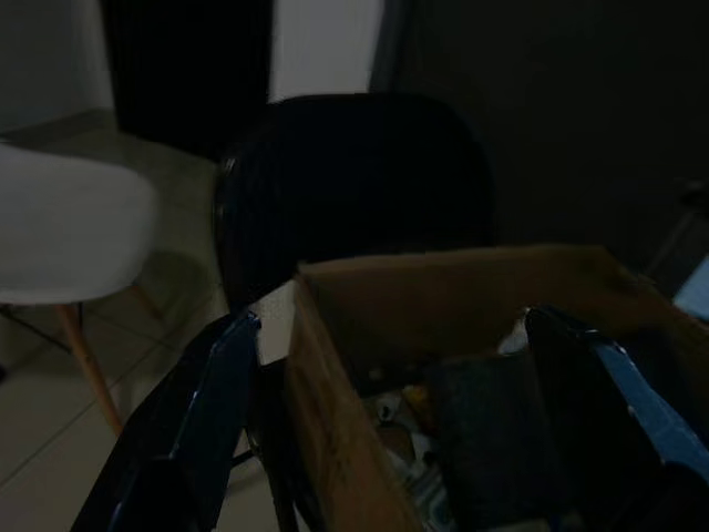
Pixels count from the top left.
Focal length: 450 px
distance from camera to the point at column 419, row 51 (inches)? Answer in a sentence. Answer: Relative to the camera, the point at column 419, row 51 sits at a depth of 28.2in.
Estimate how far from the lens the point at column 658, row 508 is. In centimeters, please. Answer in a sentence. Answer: The point at column 658, row 508 sits 6.6cm from the camera.
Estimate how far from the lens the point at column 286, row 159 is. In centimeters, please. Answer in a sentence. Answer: The point at column 286, row 159 appears at a camera distance of 46.5cm.
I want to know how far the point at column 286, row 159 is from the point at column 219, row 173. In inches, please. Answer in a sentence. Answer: The straight-line distance between the point at column 286, row 159 and the point at column 219, row 173 is 2.8in.
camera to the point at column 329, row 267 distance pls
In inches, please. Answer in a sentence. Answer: Along the camera's viewing axis, the point at column 329, row 267 is 19.4in out.
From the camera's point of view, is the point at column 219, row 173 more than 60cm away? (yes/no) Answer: No.
